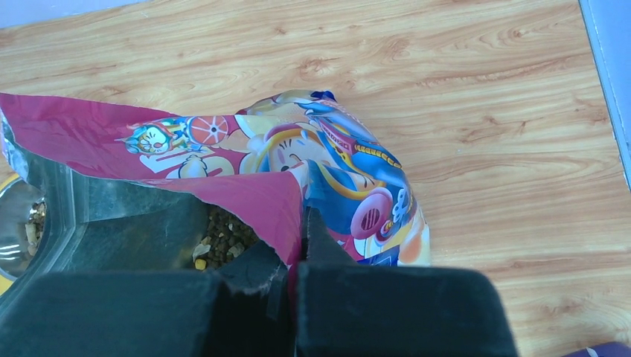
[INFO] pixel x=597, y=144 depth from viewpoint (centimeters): 39.4
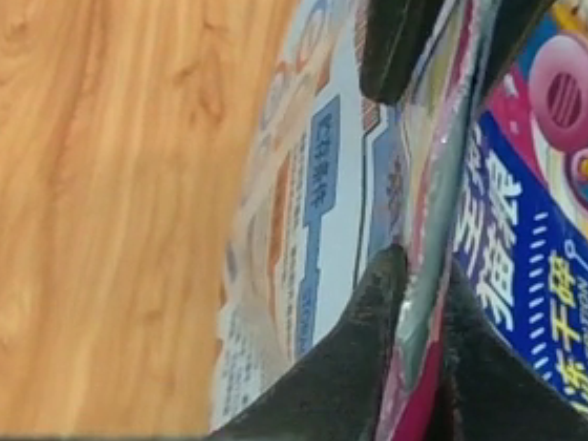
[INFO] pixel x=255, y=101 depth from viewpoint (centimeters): 52.2
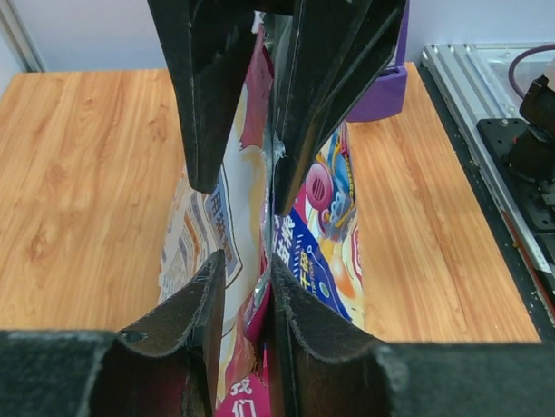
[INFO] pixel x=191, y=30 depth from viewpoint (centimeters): 11.3
